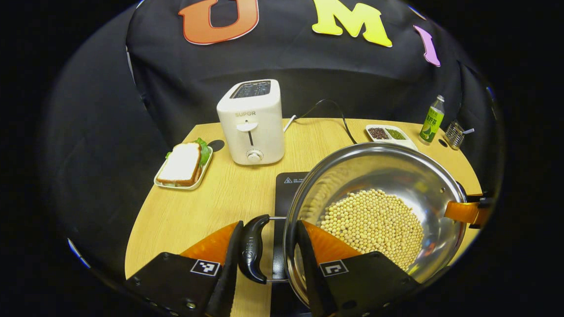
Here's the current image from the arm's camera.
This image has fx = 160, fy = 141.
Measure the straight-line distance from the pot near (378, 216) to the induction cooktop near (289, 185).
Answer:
Close to 15.0 centimeters.
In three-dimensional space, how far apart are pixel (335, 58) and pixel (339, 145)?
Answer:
approx 34.1 centimeters
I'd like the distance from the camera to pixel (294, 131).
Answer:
It's about 44.7 centimeters away.
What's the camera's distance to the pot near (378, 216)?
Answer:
Somewhere near 18.4 centimeters.
